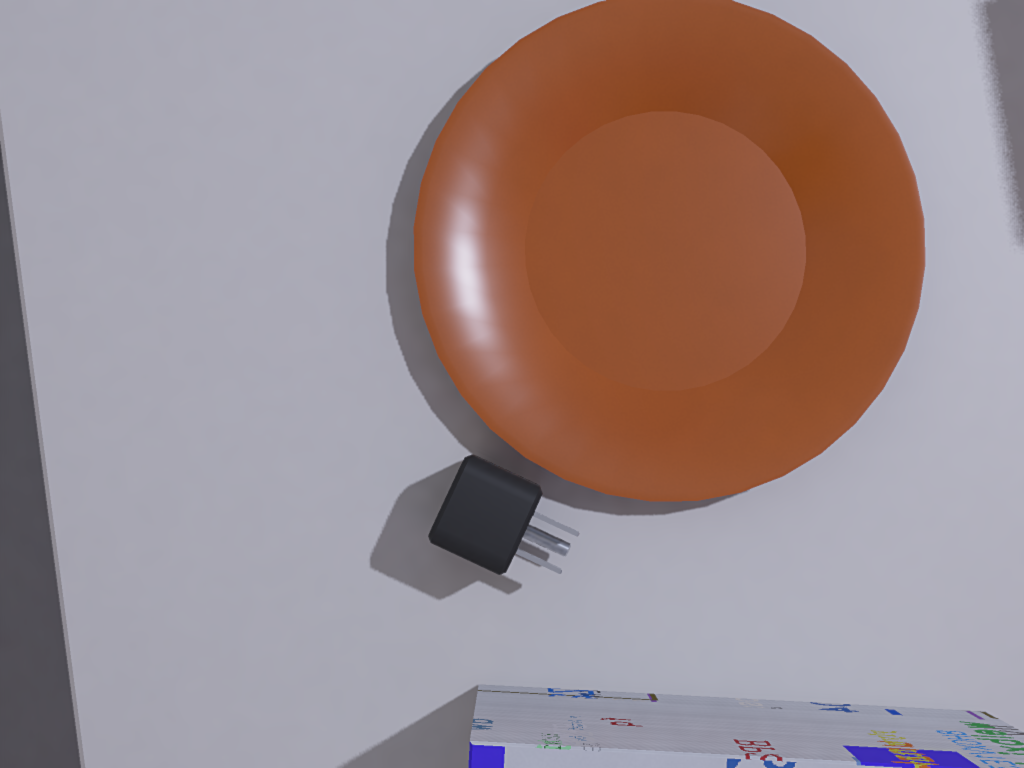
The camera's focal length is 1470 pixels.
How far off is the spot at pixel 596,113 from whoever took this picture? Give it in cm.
48.0 cm
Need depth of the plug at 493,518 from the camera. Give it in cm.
44.4 cm
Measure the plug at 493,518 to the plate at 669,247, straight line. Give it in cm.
10.9 cm
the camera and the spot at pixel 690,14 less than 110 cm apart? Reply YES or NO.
YES
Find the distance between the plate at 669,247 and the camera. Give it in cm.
48.0 cm
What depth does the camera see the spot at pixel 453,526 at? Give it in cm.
44.4 cm
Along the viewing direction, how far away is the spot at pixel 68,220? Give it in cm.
48.5 cm
